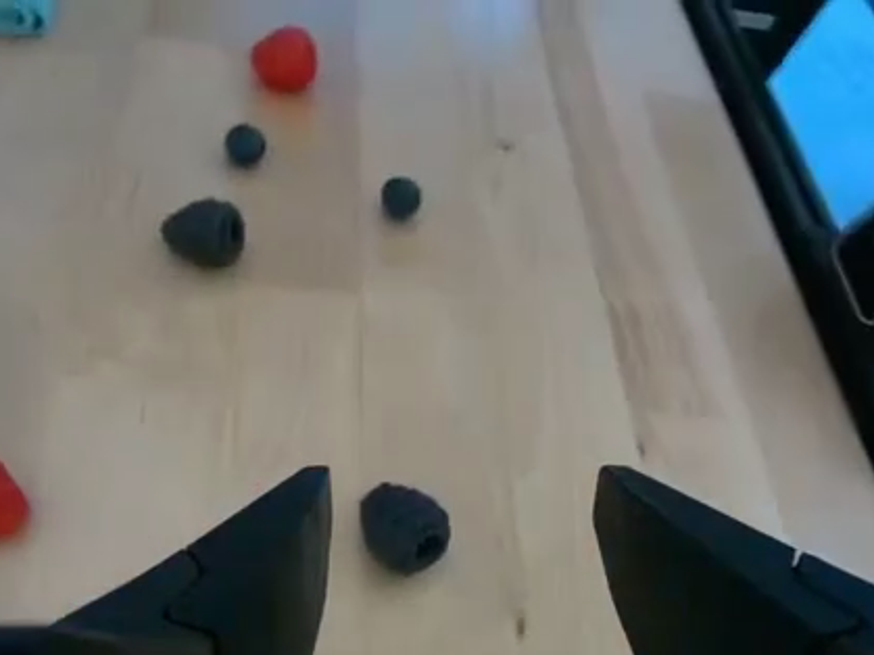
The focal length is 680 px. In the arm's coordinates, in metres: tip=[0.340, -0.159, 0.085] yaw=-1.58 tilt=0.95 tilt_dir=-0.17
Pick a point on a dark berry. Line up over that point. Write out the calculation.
Dark berry: at (407, 524)
Spot straight below the gripper: (361, 624)
Error right in the image ~ 0.009 m
Error up in the image ~ 0.022 m
Image right, in the arm's axes = (cos(yaw), sin(yaw)) = (cos(-1.58), sin(-1.58)) = (-0.009, -1.000)
Image up, in the arm's axes = (-sin(yaw), cos(yaw)) = (1.000, -0.009)
Move = error right * image right + error up * image up = 0.009 * (-0.009, -1.000) + 0.022 * (1.000, -0.009) = (0.022, -0.009) m
Target = tip + move = (0.340, -0.159) + (0.022, -0.009) = (0.362, -0.168) m
Distance to move = sqrt(0.022**2 + (-0.009)**2) = 0.024 m
Lined up before moving (within 0.02 m)? 0.024 >= 0.02, so no
